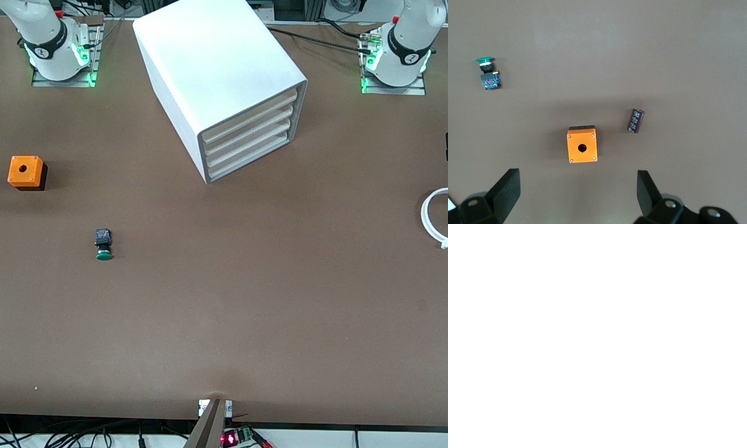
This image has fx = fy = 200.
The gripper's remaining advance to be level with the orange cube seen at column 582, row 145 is thirty-five centimetres.
